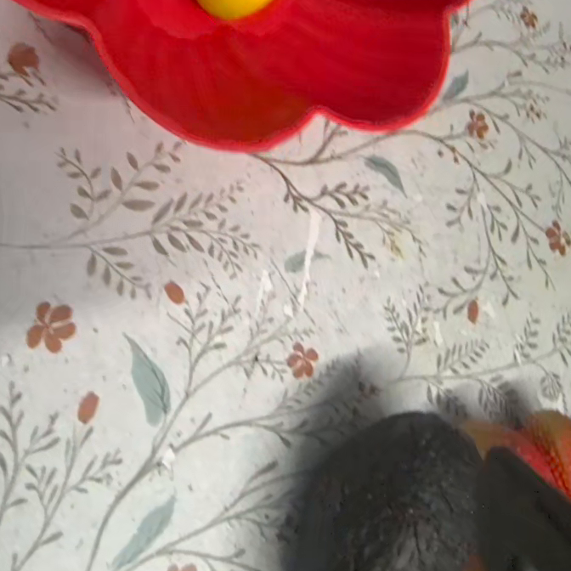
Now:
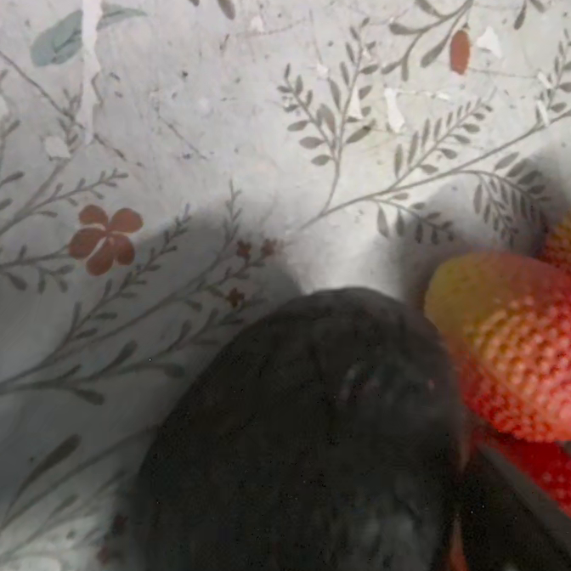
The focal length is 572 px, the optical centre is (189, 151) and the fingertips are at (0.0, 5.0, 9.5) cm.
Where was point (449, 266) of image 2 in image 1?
[465, 424]
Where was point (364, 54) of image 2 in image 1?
[425, 301]
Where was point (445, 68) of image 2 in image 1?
[465, 318]
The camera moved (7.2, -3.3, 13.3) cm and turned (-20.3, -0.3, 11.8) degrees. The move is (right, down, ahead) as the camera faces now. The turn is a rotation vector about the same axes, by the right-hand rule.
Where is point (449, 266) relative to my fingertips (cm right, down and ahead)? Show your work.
In image 1: (465, 424)
Lens distortion: small, but non-square pixels can throw off triangulation
Estimated depth ≈ 13.4 cm
Right of the camera ≈ 6.1 cm
Down from the camera ≈ 2.5 cm
Offset = (right, down, depth) - fingertips = (6.1, 2.5, 13.4) - (0.0, 5.0, 9.5) = (6.1, -2.5, 3.9) cm
Would closing now pinch that exact spot? no
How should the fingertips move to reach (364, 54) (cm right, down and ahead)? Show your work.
In image 1: (425, 301)
Lens distortion: small
Corrected for the turn = (425, 301) rotated by (20.3, 0.3, -11.8) degrees = (430, 45)
Disparity in x = 430 - 364 = 66 px
Pixels from centre = 430 - 189 = 241 px
Depth = (focal length × move right - pixels from centre × move ahead) / disparity = (572 × 7.2 - 241 × 13.3) / 66 = (4118.4 - 3205.3) / 66 = 913.1 / 66 = 13.8 cm
Right of the camera = (x - centre x) × depth / focal length = (364 - 189) × 13.8 / 572 = 4.2 cm
Down from the camera = (y - centre y) × depth / focal length = (54 - 151) × 13.8 / 572 = -2.3 cm
Offset = (right, down, depth) - fingertips = (4.2, -2.3, 13.8) - (0.0, 5.0, 9.5) = (4.2, -7.3, 4.3) cm
Would closing now pinch that exact spot? no
